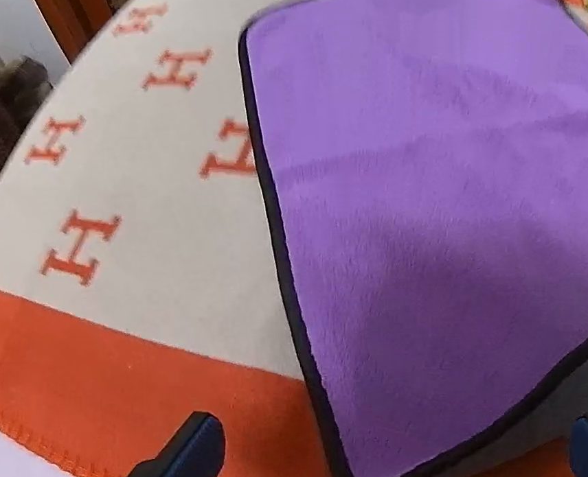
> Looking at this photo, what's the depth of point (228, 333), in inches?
7.7 in
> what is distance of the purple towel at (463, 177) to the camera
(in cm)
21.2 cm
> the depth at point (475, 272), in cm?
18.6 cm
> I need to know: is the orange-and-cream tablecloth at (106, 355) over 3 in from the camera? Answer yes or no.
yes
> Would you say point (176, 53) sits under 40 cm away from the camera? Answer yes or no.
yes
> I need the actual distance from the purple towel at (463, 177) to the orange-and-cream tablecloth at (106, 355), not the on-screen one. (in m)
0.211 m
